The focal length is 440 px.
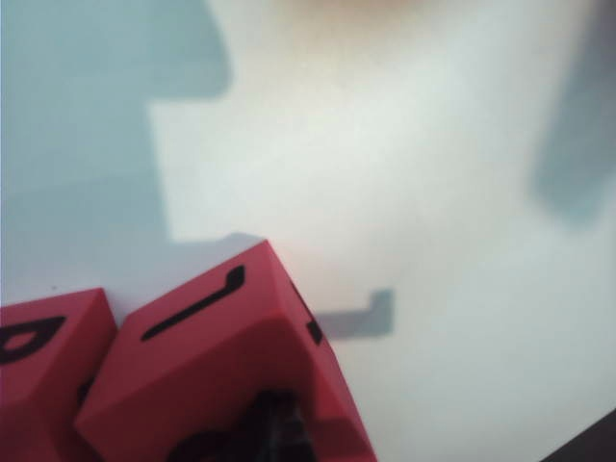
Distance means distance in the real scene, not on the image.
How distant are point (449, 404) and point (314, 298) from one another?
71 mm

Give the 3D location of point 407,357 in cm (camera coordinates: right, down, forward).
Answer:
(3.3, 4.5, 15.7)

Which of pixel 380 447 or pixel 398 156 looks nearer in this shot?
pixel 398 156

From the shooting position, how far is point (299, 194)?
5.21 inches

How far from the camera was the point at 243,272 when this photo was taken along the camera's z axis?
12.3 centimetres

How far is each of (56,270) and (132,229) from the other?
0.026 meters

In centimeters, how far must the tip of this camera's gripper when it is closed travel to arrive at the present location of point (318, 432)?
1.6

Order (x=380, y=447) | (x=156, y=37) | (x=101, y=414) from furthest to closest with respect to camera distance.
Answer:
(x=380, y=447) > (x=156, y=37) > (x=101, y=414)

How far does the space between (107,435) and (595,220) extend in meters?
0.157

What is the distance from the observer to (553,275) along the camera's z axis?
0.505 feet

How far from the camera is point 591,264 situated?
0.155 metres

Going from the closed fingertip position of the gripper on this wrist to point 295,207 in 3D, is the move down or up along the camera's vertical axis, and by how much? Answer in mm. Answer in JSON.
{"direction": "up", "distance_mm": 45}

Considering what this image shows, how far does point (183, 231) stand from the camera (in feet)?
0.429

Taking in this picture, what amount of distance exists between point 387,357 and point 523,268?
0.185 feet

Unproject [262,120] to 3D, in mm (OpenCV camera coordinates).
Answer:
(-15, -32, 124)

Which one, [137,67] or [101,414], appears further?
[137,67]

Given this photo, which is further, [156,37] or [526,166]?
[526,166]

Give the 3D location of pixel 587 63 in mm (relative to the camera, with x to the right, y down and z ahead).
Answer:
(82, -51, 132)

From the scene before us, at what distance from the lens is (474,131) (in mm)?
133

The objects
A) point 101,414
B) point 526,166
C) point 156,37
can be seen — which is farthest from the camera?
point 526,166

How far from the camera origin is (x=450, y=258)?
146 mm

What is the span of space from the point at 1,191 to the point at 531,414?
0.198 meters

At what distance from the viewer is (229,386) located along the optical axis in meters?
0.094

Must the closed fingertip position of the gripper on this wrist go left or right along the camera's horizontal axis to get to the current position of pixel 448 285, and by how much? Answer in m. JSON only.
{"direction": "right", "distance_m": 0.054}

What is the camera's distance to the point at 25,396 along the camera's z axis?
9.1 cm

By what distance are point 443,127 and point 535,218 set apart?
0.046 meters

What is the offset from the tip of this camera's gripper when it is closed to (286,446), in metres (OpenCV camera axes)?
(0.004, 0.000, -0.017)
